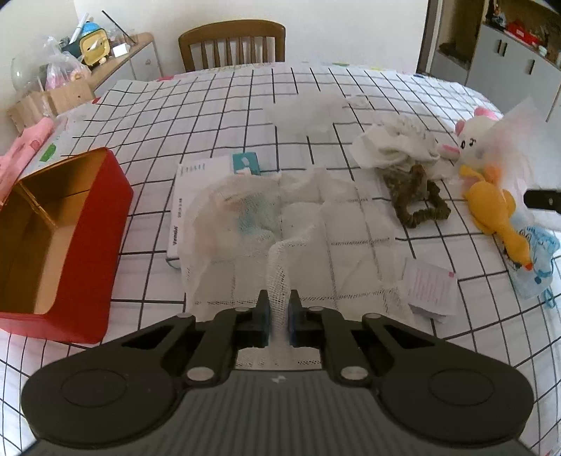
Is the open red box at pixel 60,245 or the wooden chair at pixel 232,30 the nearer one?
The open red box.
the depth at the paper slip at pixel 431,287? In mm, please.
About 186mm from the camera.
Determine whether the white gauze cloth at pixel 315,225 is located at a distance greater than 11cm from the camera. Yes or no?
Yes
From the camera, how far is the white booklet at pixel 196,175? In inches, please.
Estimated at 9.5in.
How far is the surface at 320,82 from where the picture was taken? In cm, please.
Roughly 41.0cm from the viewpoint.
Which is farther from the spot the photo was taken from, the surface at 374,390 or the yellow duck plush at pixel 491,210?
That would be the yellow duck plush at pixel 491,210.
